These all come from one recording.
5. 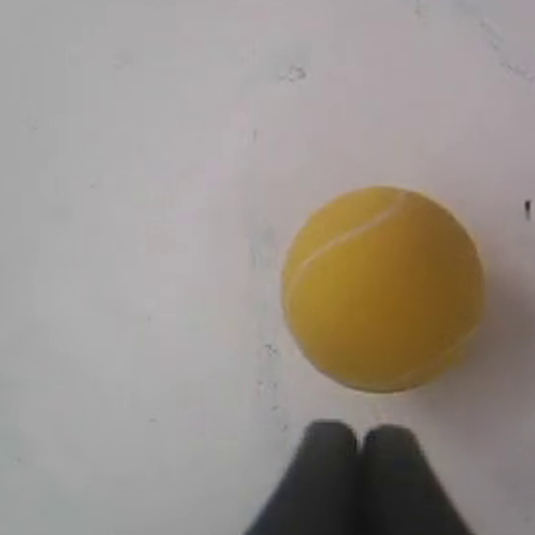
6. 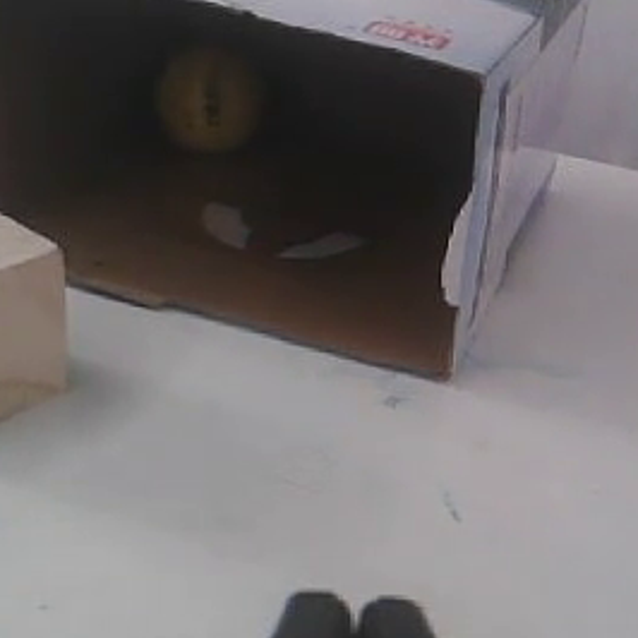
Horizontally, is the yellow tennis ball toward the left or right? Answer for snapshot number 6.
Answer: left
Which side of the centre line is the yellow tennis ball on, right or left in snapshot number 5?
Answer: right
